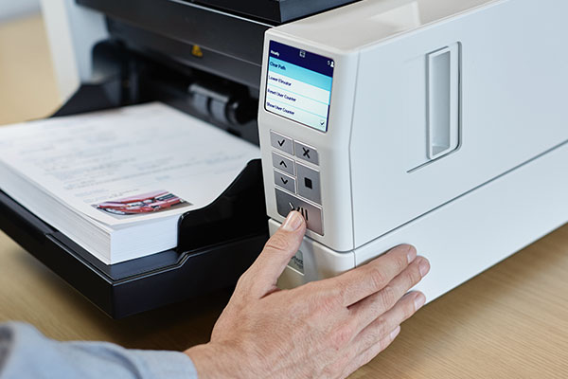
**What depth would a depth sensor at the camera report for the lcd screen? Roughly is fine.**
87 cm

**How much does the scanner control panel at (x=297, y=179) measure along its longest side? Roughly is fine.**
8 cm

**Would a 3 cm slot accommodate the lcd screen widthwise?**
No

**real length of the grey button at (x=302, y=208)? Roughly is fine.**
5 cm

